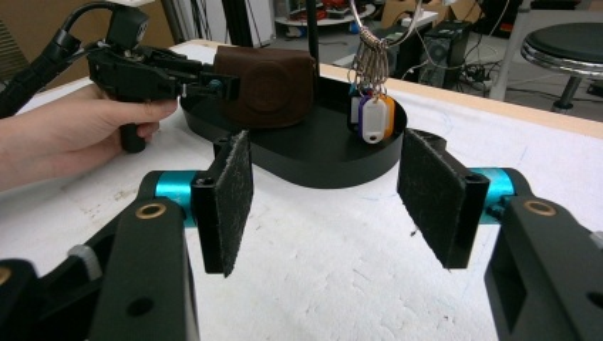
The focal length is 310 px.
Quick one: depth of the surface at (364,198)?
I'd estimate 26.8 centimeters.
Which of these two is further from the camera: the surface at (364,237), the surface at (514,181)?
The surface at (364,237) is farther.
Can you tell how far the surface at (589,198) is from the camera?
About 24.5 centimeters from the camera.
